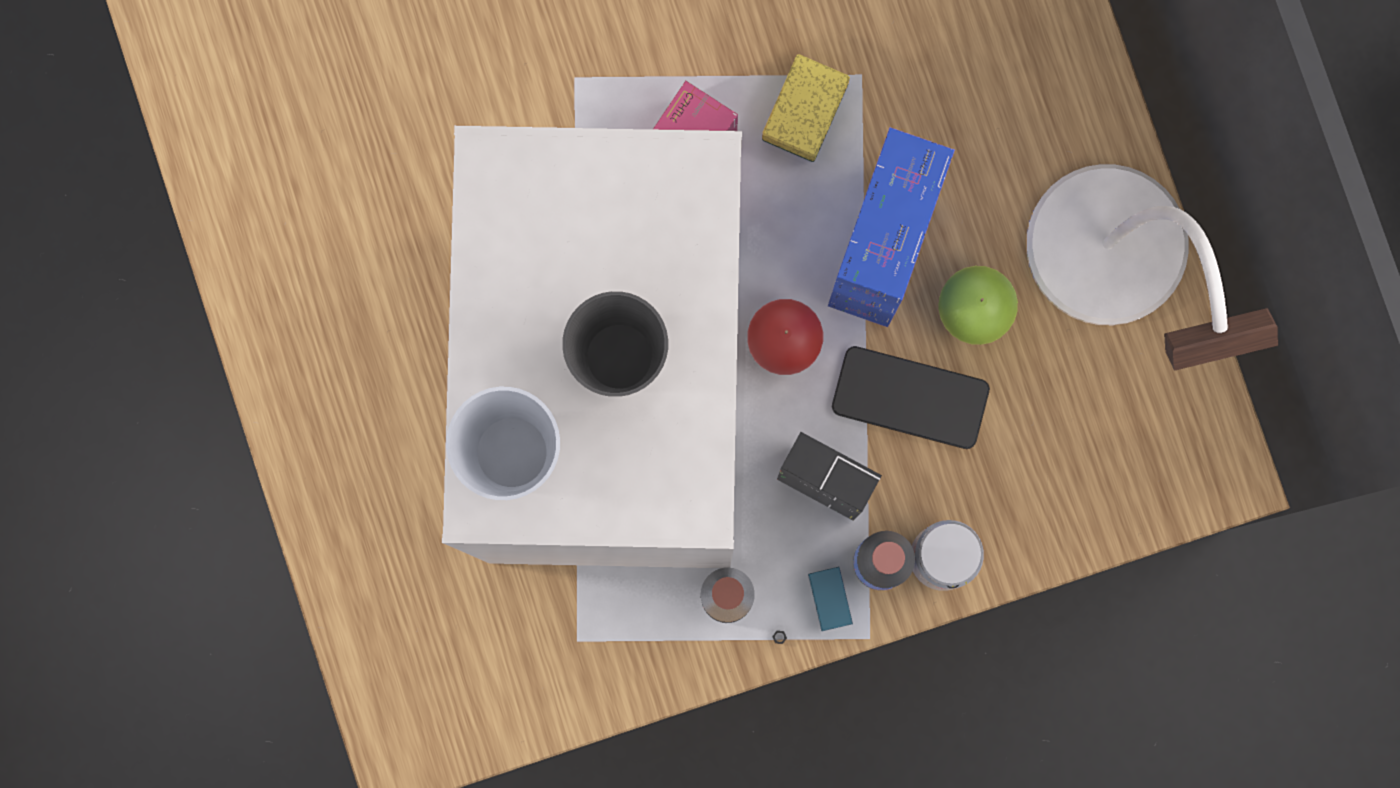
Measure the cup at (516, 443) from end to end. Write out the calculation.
Physical size ≈ 9.4 cm
Endpoints: (446, 443), (559, 443)
Size in pixels = 559 - 446 = 113 px
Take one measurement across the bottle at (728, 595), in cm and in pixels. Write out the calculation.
Physical size ≈ 5.0 cm
Endpoints: (701, 595), (754, 595)
Size in pixels = 754 - 701 = 53 px
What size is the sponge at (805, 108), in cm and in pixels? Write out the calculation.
Physical size ≈ 9.3 cm
Endpoints: (787, 150), (824, 65)
Size in pixels = √((824 - 787)² + (150 - 65)²) = 93 px
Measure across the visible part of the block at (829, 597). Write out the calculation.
Physical size ≈ 5.7 cm
Endpoints: (823, 570), (837, 627)
Size in pixels = √((837 - 823)² + (627 - 570)²) = 59 px
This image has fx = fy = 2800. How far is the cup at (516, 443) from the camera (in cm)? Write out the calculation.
Distance = focal length · physical size / size in pixels = 2800 · 9.4 / 113 = 232.9 cm
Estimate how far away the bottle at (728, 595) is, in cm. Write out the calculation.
Distance = focal length · physical size / size in pixels = 2800 · 5.0 / 53 = 264.2 cm
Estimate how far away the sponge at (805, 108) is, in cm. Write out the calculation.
Distance = focal length · physical size / size in pixels = 2800 · 9.3 / 93 = 280.0 cm
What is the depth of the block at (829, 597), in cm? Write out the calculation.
Distance = focal length · physical size / size in pixels = 2800 · 5.7 / 59 = 270.5 cm
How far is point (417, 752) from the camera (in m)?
2.741
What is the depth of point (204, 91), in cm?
280.5
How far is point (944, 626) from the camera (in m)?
3.518
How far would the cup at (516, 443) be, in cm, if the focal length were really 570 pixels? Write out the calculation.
Distance = focal length · physical size / size in pixels = 570 · 9.4 / 113 = 47.4 cm
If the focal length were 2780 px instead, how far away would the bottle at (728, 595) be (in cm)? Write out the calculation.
Distance = focal length · physical size / size in pixels = 2780 · 5.0 / 53 = 262.3 cm
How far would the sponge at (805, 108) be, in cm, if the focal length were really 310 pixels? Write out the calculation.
Distance = focal length · physical size / size in pixels = 310 · 9.3 / 93 = 31.0 cm
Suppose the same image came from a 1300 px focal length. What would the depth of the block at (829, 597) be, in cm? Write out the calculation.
Distance = focal length · physical size / size in pixels = 1300 · 5.7 / 59 = 125.6 cm
